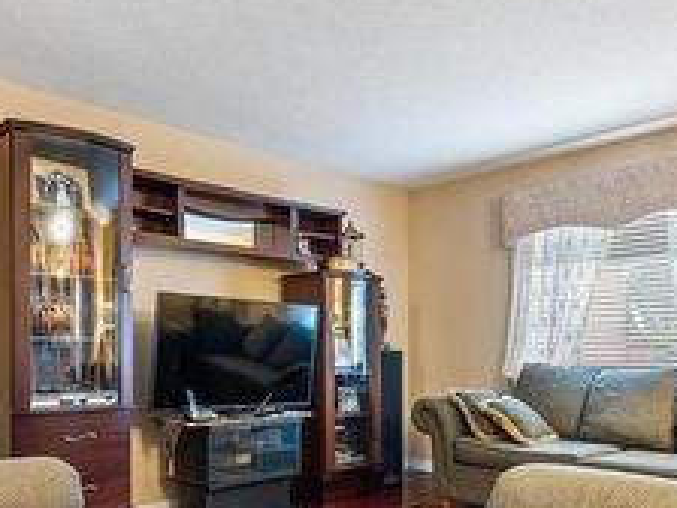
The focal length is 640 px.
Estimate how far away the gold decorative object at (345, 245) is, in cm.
457.4
